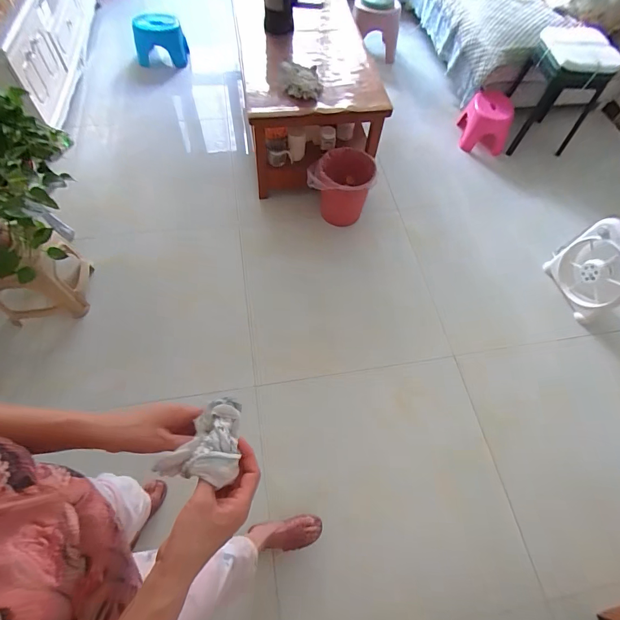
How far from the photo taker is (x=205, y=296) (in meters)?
1.597

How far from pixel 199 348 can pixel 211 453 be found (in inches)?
50.37

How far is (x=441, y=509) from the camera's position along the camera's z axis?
1280 mm

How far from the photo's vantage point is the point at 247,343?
1.622 m

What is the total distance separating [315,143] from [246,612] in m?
1.797

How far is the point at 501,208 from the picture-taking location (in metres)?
1.980

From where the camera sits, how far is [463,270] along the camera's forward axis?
1901 millimetres

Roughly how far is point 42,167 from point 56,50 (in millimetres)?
922

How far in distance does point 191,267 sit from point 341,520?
117.9cm

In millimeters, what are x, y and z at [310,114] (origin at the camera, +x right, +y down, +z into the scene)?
(3, -773, 1411)

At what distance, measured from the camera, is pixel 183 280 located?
1573 millimetres

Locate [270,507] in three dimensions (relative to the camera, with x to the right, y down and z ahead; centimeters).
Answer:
(-13.9, 70.1, 126.0)

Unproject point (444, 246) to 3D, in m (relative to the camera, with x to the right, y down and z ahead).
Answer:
(0.759, -0.358, 2.006)

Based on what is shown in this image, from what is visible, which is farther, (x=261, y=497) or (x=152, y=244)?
(x=152, y=244)

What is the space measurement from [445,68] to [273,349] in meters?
1.931

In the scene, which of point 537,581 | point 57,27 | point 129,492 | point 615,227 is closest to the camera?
point 129,492

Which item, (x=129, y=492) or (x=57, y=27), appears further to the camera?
(x=57, y=27)

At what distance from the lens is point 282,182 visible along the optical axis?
167.4 cm

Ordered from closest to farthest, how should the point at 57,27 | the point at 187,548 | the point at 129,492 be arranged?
the point at 187,548
the point at 129,492
the point at 57,27

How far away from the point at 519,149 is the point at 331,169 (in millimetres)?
1245

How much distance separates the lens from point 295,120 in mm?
1444

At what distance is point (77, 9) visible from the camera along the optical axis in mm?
1948

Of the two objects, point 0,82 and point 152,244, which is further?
point 152,244
